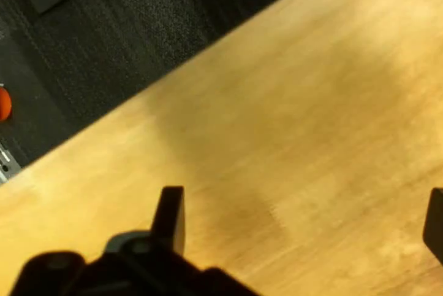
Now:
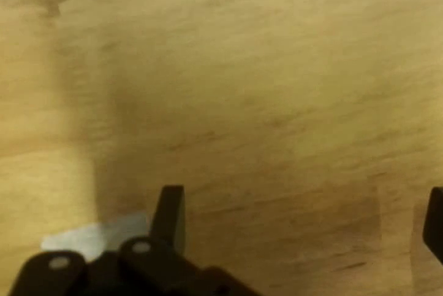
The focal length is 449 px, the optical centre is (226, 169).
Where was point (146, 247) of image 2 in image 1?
on the gripper
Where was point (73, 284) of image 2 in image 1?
on the gripper
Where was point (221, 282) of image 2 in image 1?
on the gripper
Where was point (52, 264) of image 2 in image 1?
on the gripper
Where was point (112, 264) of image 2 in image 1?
on the gripper
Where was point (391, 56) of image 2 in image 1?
out of view
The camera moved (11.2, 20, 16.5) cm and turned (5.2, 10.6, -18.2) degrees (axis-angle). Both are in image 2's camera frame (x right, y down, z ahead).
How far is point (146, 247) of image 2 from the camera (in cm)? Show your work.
Same point in image 1: it moves with the camera, so can't triangulate
Depth by eye ≈ 11.4 cm
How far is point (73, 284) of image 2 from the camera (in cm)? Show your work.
Same point in image 1: it moves with the camera, so can't triangulate
Depth by eye ≈ 9.9 cm
